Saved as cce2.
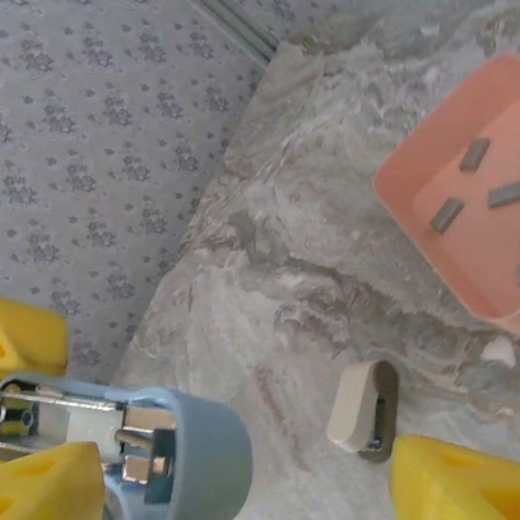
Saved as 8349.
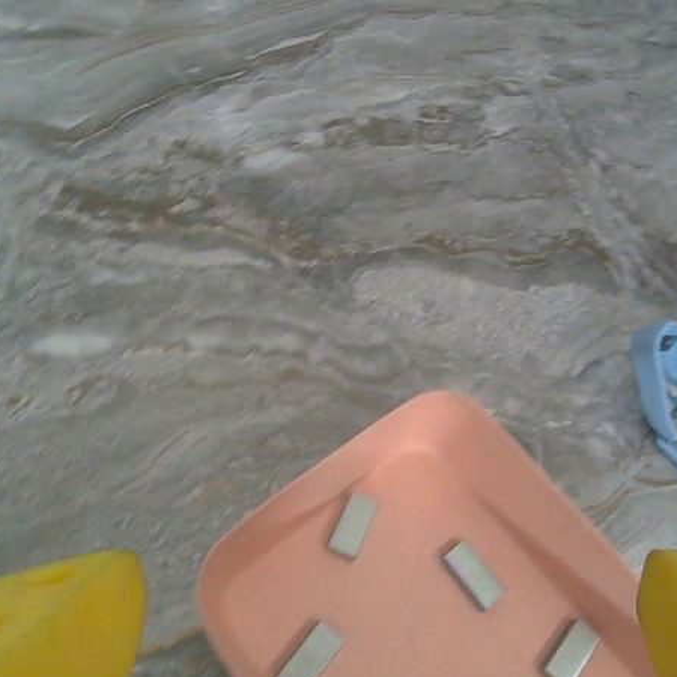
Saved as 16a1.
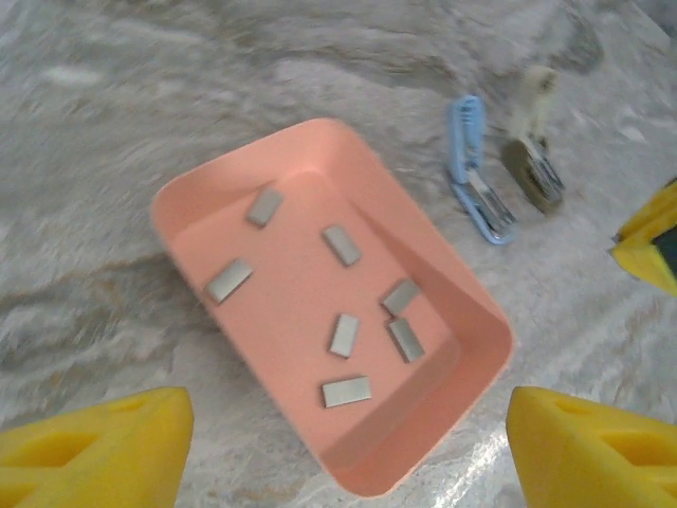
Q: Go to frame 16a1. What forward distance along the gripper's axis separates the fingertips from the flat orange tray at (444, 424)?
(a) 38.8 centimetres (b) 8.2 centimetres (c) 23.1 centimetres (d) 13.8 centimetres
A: (b) 8.2 centimetres
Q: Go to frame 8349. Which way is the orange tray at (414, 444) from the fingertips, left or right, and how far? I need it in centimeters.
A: right 1.1 centimetres
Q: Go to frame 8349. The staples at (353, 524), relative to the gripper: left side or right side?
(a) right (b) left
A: (b) left
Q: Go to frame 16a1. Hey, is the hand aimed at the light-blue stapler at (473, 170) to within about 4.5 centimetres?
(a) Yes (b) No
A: (b) No
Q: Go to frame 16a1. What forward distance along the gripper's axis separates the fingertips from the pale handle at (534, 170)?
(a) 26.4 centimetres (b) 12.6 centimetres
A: (a) 26.4 centimetres
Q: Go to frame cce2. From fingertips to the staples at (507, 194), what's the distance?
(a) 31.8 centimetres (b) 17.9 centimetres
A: (a) 31.8 centimetres
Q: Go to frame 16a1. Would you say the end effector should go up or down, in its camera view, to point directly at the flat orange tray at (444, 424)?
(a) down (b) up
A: (a) down
